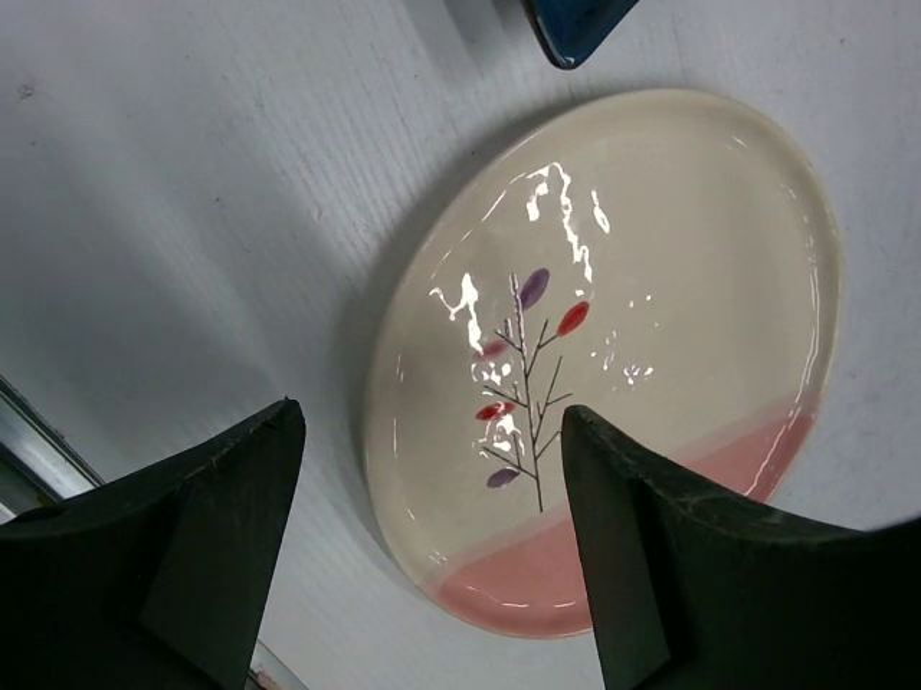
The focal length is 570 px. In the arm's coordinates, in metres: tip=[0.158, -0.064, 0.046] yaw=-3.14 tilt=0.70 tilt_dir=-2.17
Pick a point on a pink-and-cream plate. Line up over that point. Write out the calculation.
Pink-and-cream plate: at (638, 266)
Spot straight below the gripper: (393, 378)
Error right in the picture ≈ 0.092 m
Error up in the picture ≈ 0.028 m
Picture right, in the arm's axes = (cos(yaw), sin(yaw)) = (cos(-3.14), sin(-3.14)) = (-1.000, -0.002)
Picture up, in the arm's axes = (-sin(yaw), cos(yaw)) = (0.002, -1.000)
Move = error right × picture right + error up × picture up = 0.092 × (-1.000, -0.002) + 0.028 × (0.002, -1.000) = (-0.092, -0.028) m
Target = tip + move = (0.158, -0.064) + (-0.092, -0.028) = (0.066, -0.092) m
Distance to move = √((-0.092)² + (-0.028)²) = 0.096 m
Lined up already (within 0.02 m)? 0.096 ≥ 0.02, so no
